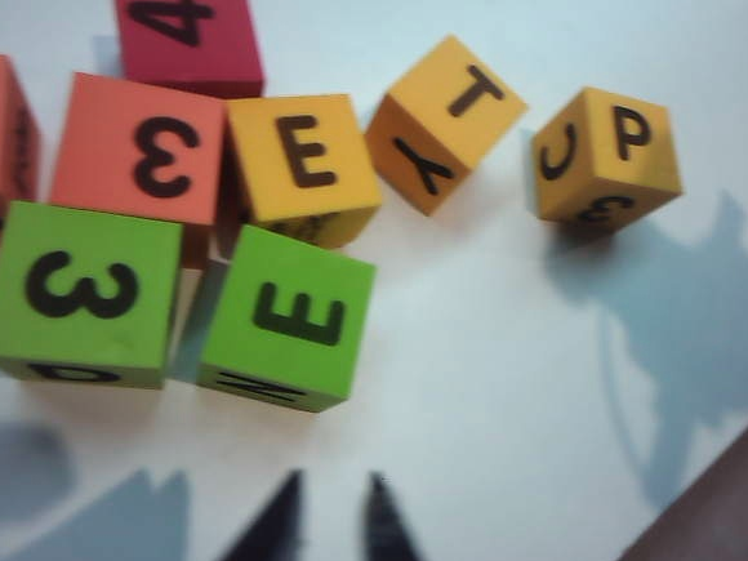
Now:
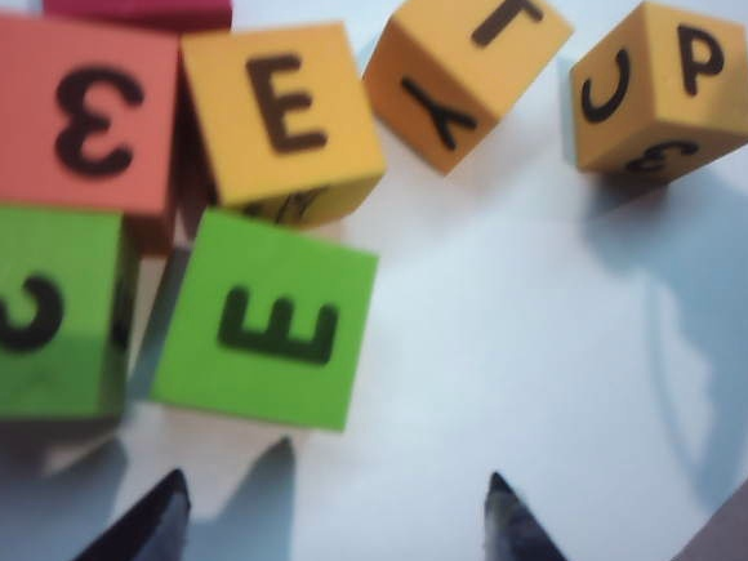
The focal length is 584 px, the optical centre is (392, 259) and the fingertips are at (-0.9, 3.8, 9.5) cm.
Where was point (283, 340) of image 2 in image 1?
[303, 324]
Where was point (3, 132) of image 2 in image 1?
[93, 161]
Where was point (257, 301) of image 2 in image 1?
[282, 293]
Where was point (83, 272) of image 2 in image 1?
[152, 264]
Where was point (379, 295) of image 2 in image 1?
[378, 303]
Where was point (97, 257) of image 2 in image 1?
[163, 254]
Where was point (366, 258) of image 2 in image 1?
[367, 267]
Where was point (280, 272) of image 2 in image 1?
[300, 274]
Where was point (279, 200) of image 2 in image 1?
[299, 221]
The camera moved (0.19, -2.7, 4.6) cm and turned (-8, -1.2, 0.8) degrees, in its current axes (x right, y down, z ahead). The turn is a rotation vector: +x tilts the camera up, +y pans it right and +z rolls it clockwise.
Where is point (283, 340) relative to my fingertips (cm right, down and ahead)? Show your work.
Match in image 1: (303, 324)
Lens distortion: small
Corrected for the turn = (303, 324) rotated by (8, 1.2, -0.8) degrees = (316, 243)
Shift in y = 243 - 340 = -97 px
Pixels from centre = 243 - 259 = -16 px
Depth = (focal length * move down - pixels from centre * move ahead) / shift = (584 * (-2.7) - (-16) * 4.6) / (-97) = (-1576.8 - (-73.6)) / (-97) = -1503.2 / (-97) = 15.5 cm
Right of the camera = (x - centre x) * depth / focal length = (283 - 392) * 15.5 / 584 = -2.9 cm
Down from the camera = (y - centre y) * depth / focal length = (340 - 259) * 15.5 / 584 = 2.1 cm
Offset = (right, down, depth) - fingertips = (-2.9, 2.1, 15.5) - (-0.9, 3.8, 9.5) = (-2.0, -1.7, 6.0) cm
Between the fingers? no
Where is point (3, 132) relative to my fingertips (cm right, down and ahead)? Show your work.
Match in image 1: (93, 161)
Lens distortion: small
Corrected for the turn = (93, 161) rotated by (8, 1.2, -0.8) degrees = (97, 80)
Shift in x = 97 - 3 = 94 px
Pixels from centre = 97 - 392 = -295 px
Depth = (focal length * move right - pixels from centre * move ahead) / shift = (584 * 0.19 - (-295) * 4.6) / 94 = (110.96 - (-1357)) / 94 = 1467.96 / 94 = 15.6 cm
Right of the camera = (x - centre x) * depth / focal length = (3 - 392) * 15.6 / 584 = -10.4 cm
Down from the camera = (y - centre y) * depth / focal length = (132 - 259) * 15.6 / 584 = -3.4 cm
Offset = (right, down, depth) - fingertips = (-10.4, -3.4, 15.6) - (-0.9, 3.8, 9.5) = (-9.5, -7.2, 6.1) cm
Between the fingers? no
